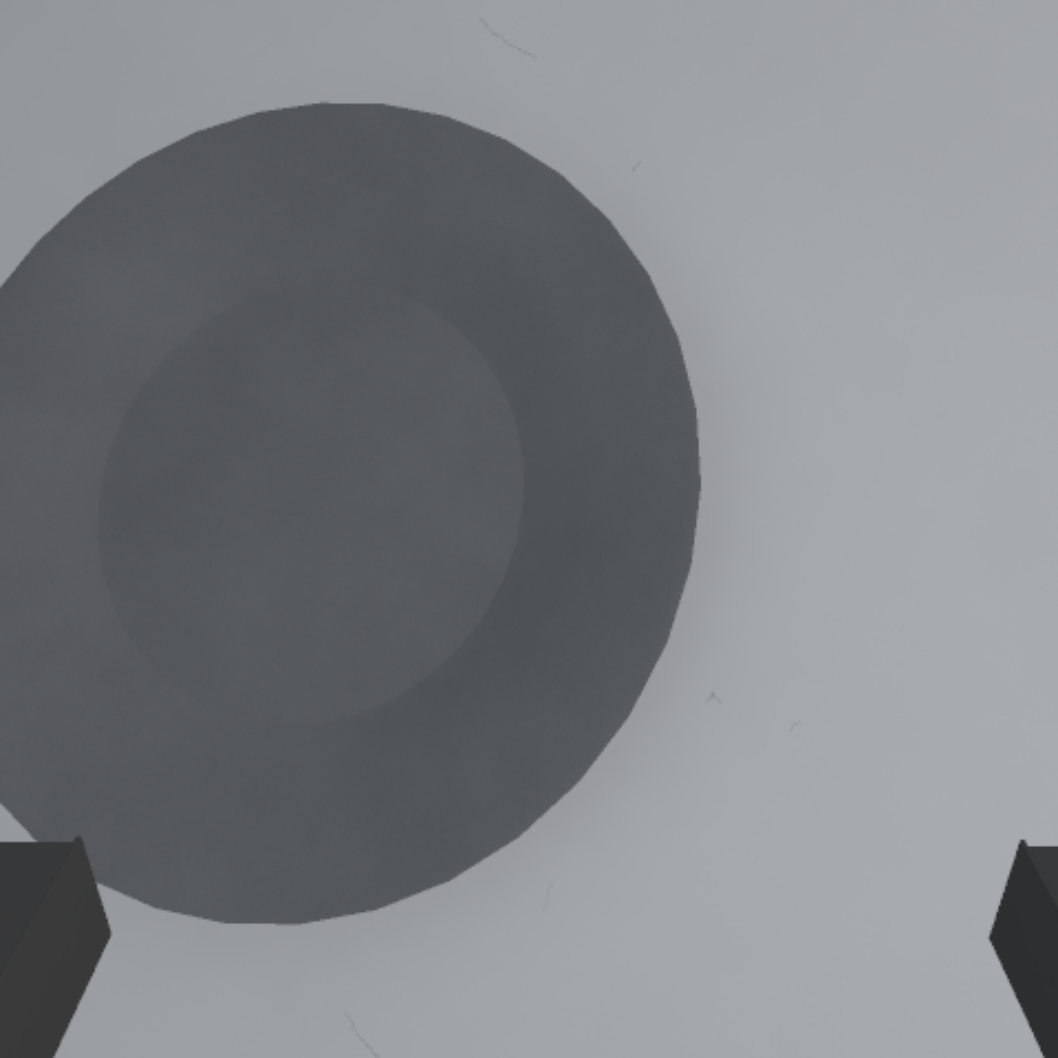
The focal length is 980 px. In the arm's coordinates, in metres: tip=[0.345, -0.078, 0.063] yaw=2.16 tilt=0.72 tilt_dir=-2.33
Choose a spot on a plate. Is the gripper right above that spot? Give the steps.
Plate: pixel (307, 512)
Where the gripper would land if it went straight down: (648, 804)
Gap right in the image ≈ -0.093 m
Gap up in the image ≈ 0.077 m
Image right, in the arm's axes = (cos(yaw), sin(yaw)) = (cos(2.16), sin(2.16)) = (-0.556, 0.831)
Image up, in the arm's axes = (-sin(yaw), cos(yaw)) = (-0.831, -0.556)
Move = gap right · image right + gap up · image up = -0.093 · (-0.556, 0.831) + 0.077 · (-0.831, -0.556) = (-0.012, -0.120) m
Target = tip + move = (0.345, -0.078) + (-0.012, -0.120) = (0.333, -0.198) m
Distance to move = √((-0.012)² + (-0.120)²) = 0.121 m
Lined up (within 0.02 m)? 0.121 ≥ 0.02, so no
